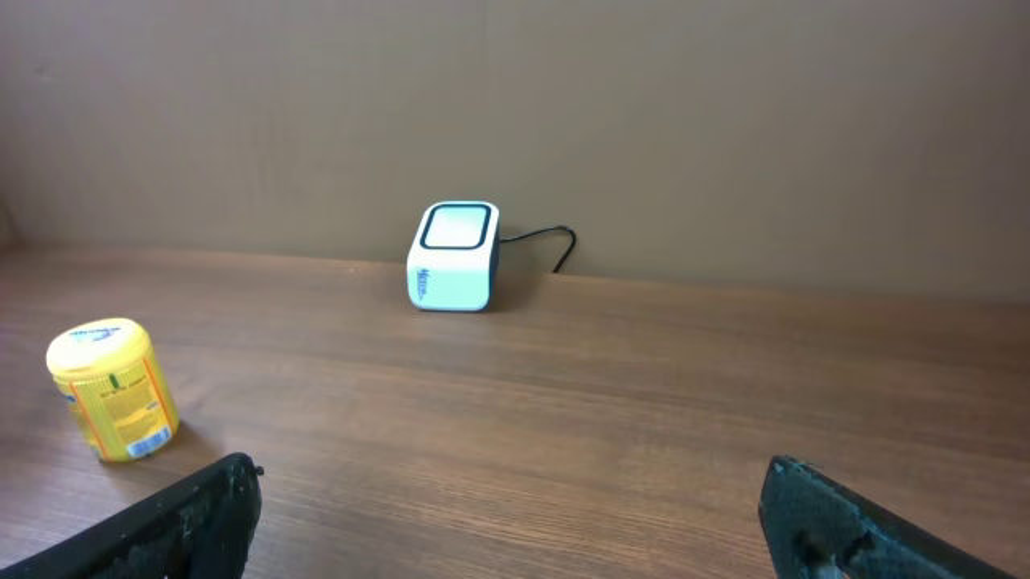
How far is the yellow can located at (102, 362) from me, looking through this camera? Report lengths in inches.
Approximately 13.2 inches.
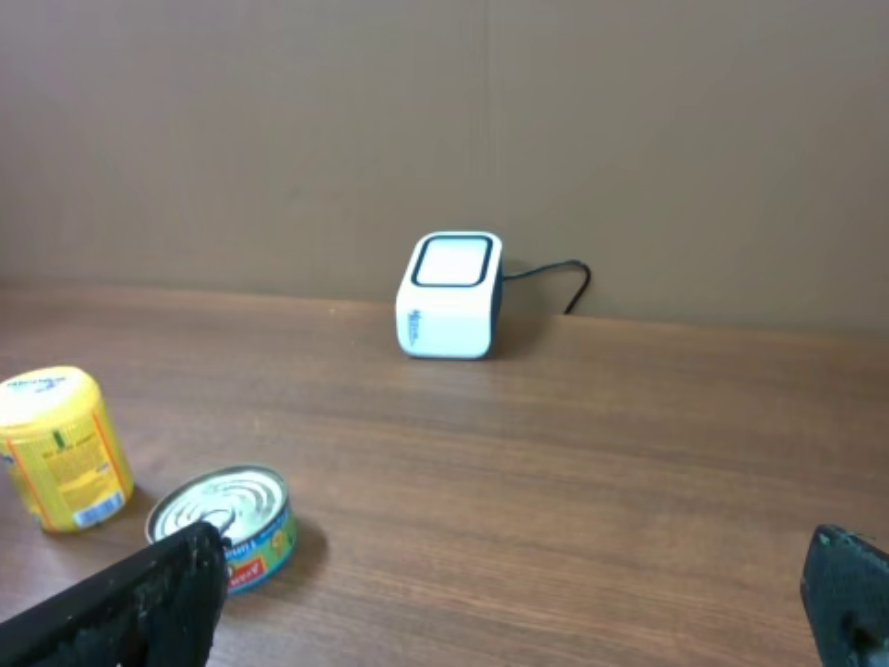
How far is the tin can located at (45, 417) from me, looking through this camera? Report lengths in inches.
Approximately 13.2 inches.
